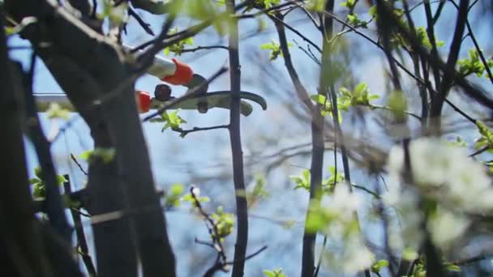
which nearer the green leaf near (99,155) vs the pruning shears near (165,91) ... the green leaf
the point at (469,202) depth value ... 1.101 m
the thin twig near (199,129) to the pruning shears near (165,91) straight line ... 0.109 m
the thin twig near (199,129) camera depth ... 1.713 m
